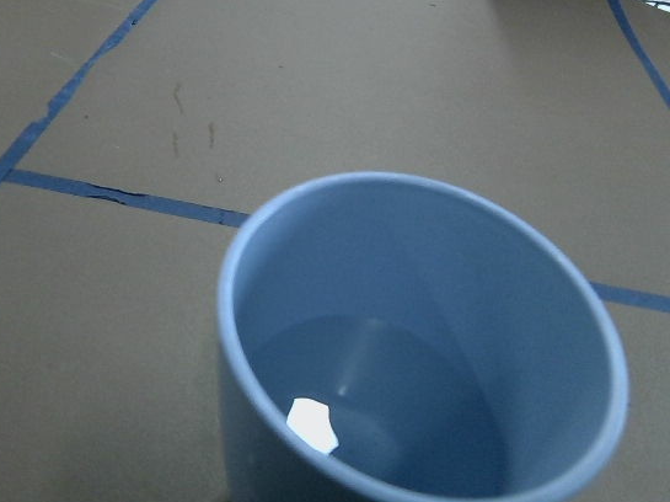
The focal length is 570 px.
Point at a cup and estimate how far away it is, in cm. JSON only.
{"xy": [354, 337], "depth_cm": 17.8}
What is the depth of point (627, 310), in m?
0.26
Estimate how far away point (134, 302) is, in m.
0.23
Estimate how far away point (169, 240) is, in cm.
26.1
